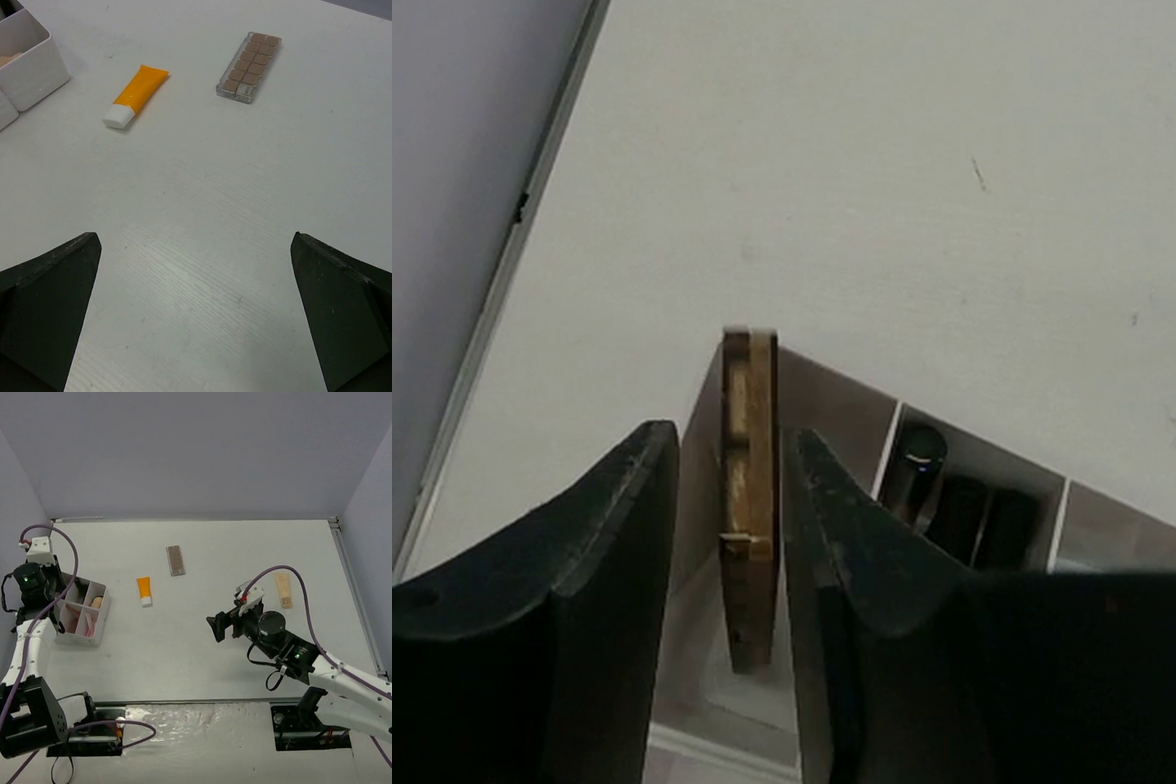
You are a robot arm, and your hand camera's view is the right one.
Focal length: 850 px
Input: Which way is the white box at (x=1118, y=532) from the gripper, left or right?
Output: I'm going with right.
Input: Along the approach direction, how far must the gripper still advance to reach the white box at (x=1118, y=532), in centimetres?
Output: Approximately 4.0 cm.
